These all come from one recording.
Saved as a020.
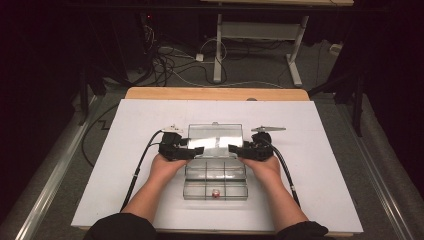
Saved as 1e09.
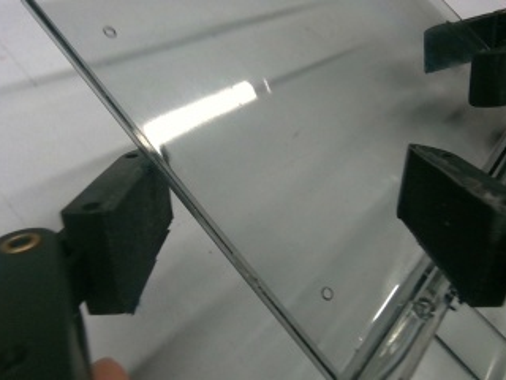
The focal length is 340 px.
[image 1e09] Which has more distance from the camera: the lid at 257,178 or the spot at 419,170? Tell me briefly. Looks like the lid at 257,178.
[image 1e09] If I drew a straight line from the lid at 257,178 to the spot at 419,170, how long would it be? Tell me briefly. approx 7.2 cm
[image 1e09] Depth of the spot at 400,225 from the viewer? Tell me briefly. Depth: 15.8 cm.
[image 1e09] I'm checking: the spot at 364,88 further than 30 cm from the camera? no
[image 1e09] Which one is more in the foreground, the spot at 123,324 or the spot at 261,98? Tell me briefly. The spot at 123,324.
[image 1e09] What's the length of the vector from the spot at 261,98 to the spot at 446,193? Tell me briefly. I'd say 11.4 cm.
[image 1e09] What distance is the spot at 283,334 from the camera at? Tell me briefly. 11.6 cm or so.
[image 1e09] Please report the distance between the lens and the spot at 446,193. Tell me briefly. Close to 7.8 cm.
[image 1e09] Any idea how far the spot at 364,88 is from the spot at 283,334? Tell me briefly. 15.6 cm or so.
